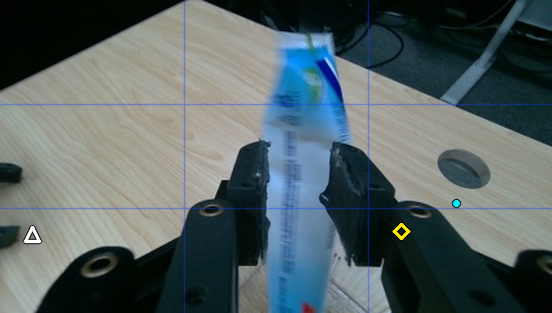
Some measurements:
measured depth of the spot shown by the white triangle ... 0.271 m
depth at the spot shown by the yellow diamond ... 0.065 m
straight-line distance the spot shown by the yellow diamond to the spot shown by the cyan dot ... 0.248 m
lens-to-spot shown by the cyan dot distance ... 0.267 m
